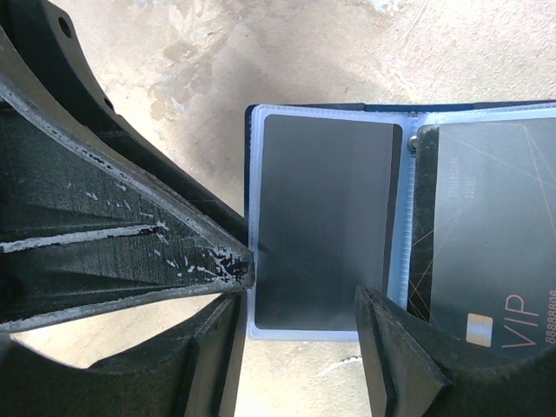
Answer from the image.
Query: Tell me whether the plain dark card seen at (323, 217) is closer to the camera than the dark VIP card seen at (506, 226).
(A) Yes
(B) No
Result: B
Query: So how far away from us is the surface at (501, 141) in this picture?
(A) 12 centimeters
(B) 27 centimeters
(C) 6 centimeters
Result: A
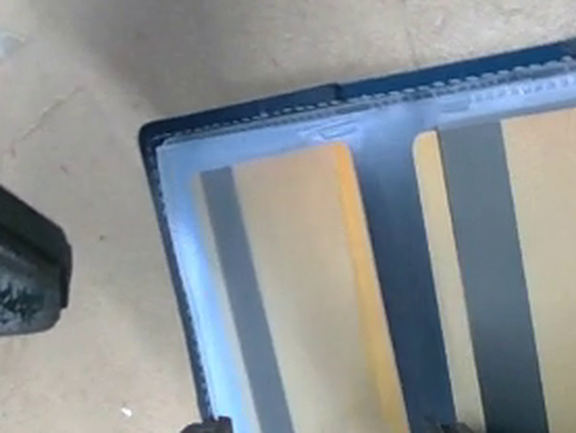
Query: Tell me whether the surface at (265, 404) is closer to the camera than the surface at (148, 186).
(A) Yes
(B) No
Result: A
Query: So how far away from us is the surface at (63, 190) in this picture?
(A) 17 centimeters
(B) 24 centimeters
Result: B
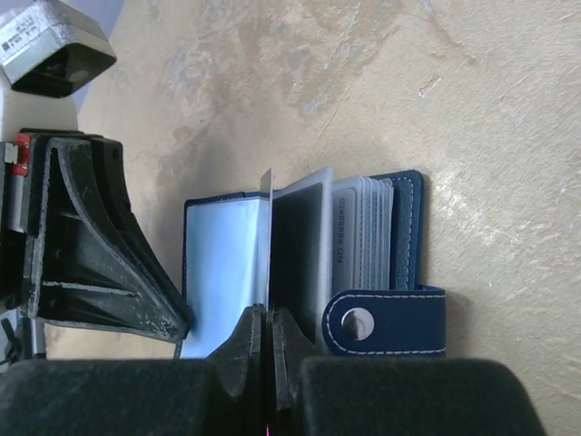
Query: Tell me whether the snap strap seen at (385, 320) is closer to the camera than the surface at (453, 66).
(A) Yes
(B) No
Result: A
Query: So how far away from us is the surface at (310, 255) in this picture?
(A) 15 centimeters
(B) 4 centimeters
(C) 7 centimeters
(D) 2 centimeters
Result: A
